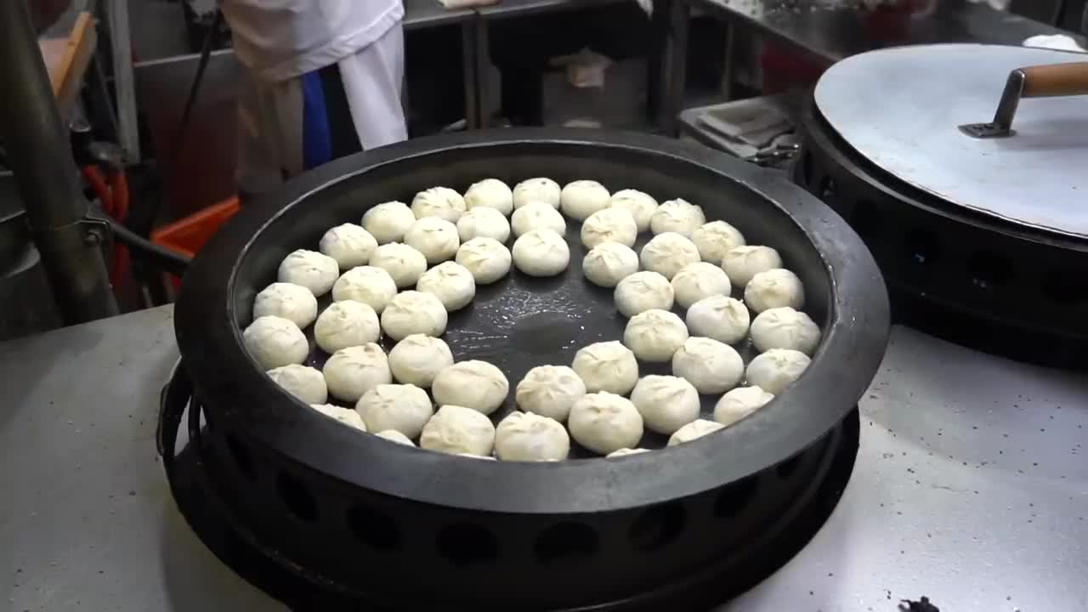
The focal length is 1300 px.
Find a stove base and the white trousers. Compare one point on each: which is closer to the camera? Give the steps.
Stove base: pixel (345, 597), depth: about 116.5 cm
White trousers: pixel (287, 113), depth: about 200.9 cm
Compare the depths: 116.5 < 200.9
Closer: stove base
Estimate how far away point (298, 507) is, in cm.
118.3
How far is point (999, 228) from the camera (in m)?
1.30
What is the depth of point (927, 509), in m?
1.24
